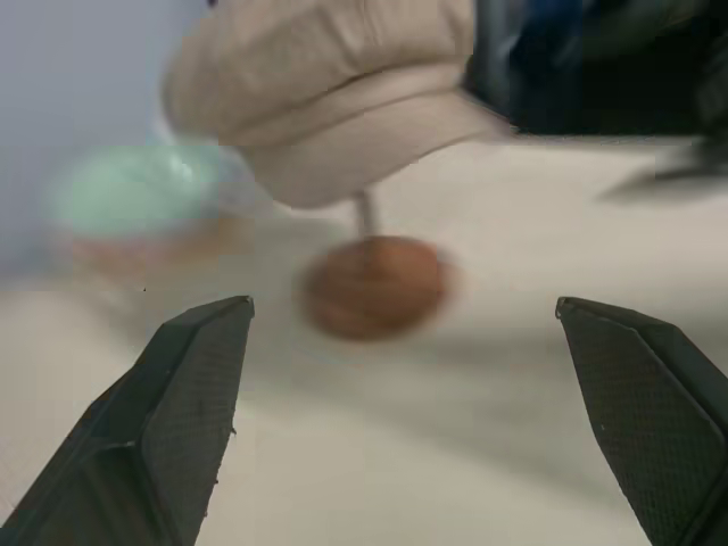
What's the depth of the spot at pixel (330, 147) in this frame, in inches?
Somewhere near 10.7 inches.

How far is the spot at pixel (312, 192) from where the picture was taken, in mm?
285 millimeters from the camera.

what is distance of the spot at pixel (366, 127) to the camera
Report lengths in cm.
Approximately 26.4 centimeters.

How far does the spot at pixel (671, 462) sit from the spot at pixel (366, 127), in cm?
They're about 23.3 centimeters apart.

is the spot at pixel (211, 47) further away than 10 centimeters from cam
Yes

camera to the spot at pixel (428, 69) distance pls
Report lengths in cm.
Around 27.1 centimeters.

